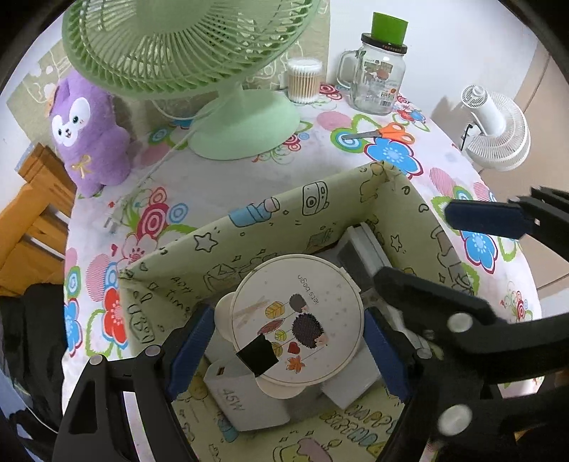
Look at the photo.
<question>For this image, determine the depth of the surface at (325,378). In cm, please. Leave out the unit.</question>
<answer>10.2</answer>
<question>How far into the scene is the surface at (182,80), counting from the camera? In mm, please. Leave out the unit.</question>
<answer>132</answer>
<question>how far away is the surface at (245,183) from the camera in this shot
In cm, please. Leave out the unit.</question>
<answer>25.1</answer>
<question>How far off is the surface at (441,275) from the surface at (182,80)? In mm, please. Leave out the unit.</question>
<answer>252</answer>
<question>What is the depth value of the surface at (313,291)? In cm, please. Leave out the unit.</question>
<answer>11.7</answer>
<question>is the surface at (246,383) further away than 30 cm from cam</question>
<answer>no</answer>
